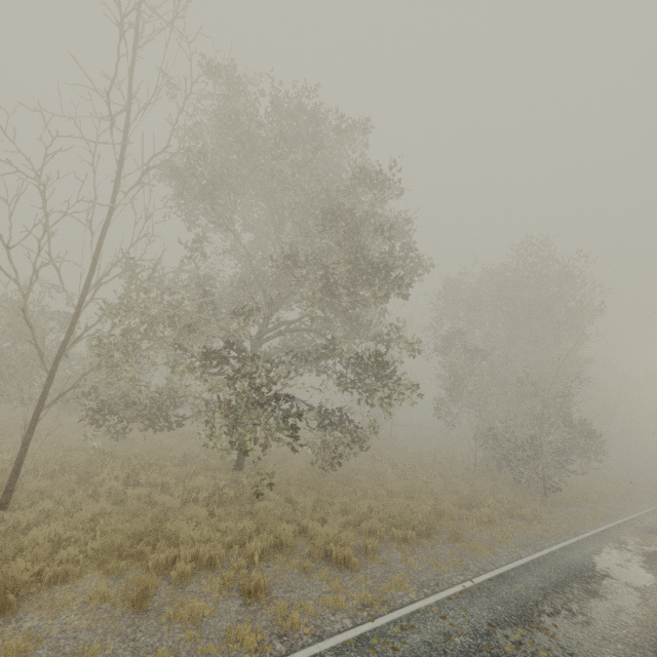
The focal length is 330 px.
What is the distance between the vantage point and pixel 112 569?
669cm

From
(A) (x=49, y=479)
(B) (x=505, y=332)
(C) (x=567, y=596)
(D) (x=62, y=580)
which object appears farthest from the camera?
(B) (x=505, y=332)

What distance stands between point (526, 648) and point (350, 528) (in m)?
5.52

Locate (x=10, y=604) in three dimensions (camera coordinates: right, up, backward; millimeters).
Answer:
(-5059, -4389, -5230)

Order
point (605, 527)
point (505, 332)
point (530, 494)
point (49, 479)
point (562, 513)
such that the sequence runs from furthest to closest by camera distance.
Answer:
point (505, 332) > point (530, 494) > point (562, 513) > point (605, 527) > point (49, 479)

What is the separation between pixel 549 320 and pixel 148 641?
24.1m

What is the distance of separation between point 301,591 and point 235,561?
1819 millimetres

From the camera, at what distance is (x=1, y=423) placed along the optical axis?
49.3ft

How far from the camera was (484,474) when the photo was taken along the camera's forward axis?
22.0m

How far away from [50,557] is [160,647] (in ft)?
12.9

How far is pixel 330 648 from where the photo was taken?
213 inches

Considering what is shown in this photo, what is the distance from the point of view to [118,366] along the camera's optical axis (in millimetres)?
10016

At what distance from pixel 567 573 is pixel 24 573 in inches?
509

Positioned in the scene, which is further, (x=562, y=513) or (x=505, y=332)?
(x=505, y=332)

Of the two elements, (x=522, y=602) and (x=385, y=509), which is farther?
(x=385, y=509)

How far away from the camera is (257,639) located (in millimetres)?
5289

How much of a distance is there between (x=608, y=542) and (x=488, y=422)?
10.1m

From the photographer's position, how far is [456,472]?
21.0 m

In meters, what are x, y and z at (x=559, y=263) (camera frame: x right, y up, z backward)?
(15.00, 4.22, -21.28)

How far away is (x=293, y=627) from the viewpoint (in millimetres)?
5906

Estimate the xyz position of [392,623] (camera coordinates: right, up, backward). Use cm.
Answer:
(122, -560, -624)

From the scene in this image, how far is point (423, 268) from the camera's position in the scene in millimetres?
13883
